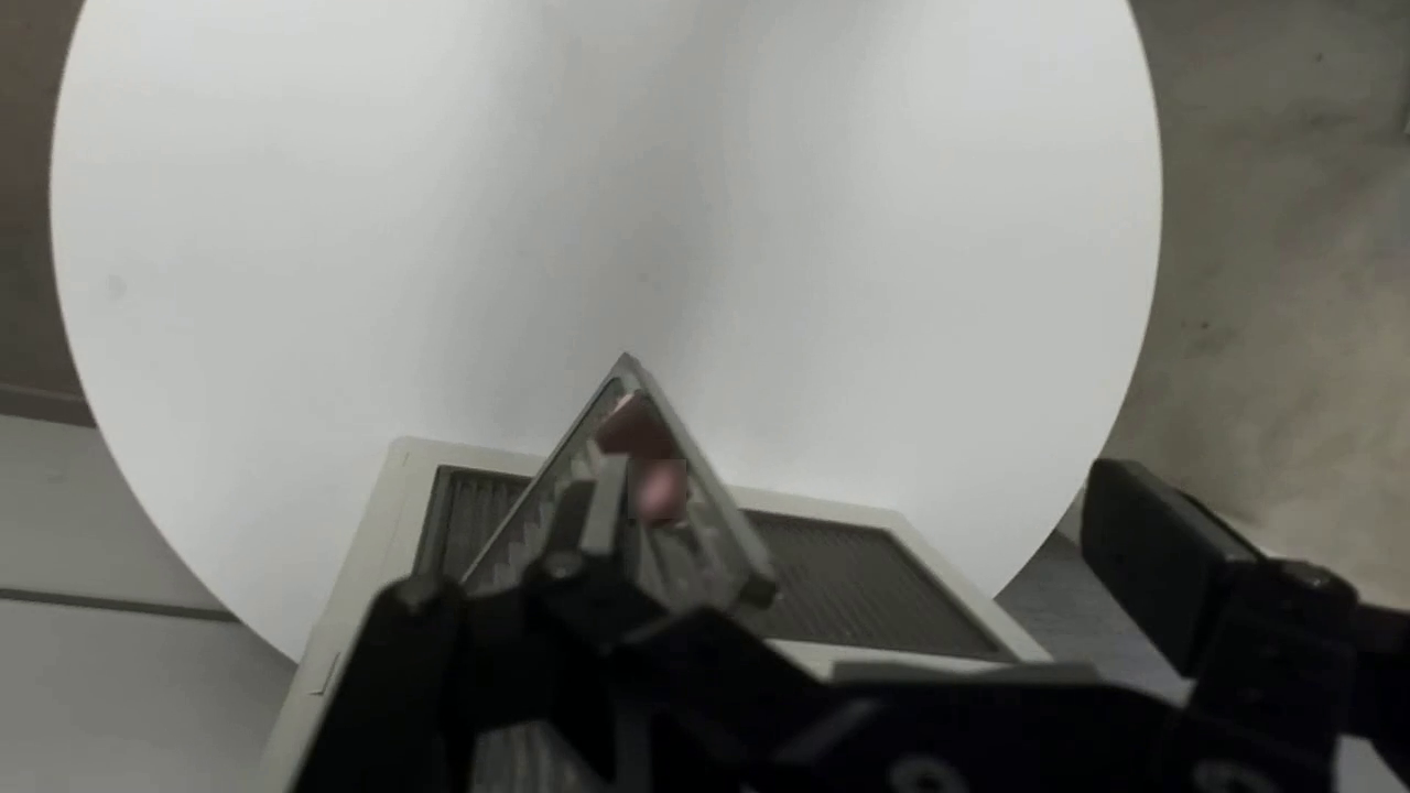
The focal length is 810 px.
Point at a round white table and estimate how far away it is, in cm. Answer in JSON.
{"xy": [606, 221], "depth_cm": 64.5}
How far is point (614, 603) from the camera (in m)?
0.108
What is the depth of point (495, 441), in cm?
68.4
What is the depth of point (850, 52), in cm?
64.3
